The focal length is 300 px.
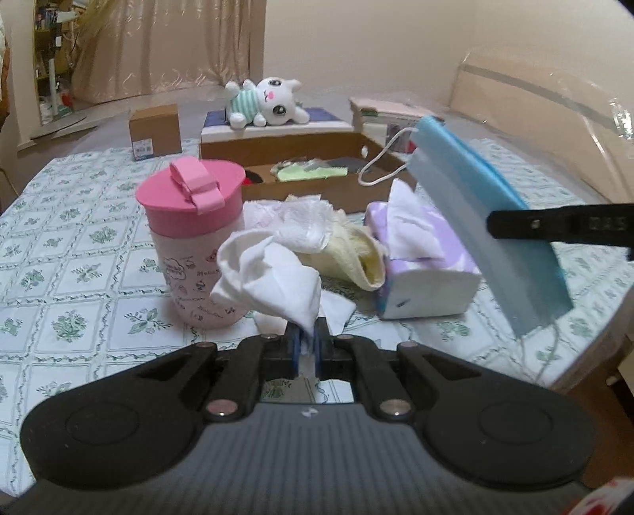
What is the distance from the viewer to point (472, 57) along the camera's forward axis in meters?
1.353

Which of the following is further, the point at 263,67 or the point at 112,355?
the point at 263,67

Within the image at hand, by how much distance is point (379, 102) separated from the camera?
761 millimetres

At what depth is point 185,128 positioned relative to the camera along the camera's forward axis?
0.796 m

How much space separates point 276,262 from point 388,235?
0.168m

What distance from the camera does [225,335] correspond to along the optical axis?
261mm

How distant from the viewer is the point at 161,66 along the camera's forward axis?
1.614 m

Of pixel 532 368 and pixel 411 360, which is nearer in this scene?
pixel 411 360

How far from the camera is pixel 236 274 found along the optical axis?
0.499 ft

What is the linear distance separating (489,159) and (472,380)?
3.196 ft

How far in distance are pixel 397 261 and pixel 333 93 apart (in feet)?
4.775

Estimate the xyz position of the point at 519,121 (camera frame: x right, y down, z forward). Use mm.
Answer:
(1112, -682, 1156)

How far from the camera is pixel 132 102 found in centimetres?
149.4

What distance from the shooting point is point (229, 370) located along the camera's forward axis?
0.077 meters

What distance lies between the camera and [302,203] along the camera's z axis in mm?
306

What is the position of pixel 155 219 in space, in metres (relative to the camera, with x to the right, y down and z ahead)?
(-0.115, -0.024, 0.200)

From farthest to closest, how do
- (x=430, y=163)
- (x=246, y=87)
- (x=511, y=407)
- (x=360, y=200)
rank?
(x=246, y=87)
(x=360, y=200)
(x=430, y=163)
(x=511, y=407)

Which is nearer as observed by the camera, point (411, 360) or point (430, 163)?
point (411, 360)

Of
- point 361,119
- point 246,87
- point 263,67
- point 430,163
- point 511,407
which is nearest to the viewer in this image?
point 511,407

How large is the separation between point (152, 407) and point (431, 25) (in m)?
1.986

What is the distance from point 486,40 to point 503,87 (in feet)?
1.215

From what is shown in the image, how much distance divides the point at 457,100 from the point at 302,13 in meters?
1.107

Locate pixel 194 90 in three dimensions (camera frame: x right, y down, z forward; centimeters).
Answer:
(-78.7, -110.4, 170.5)
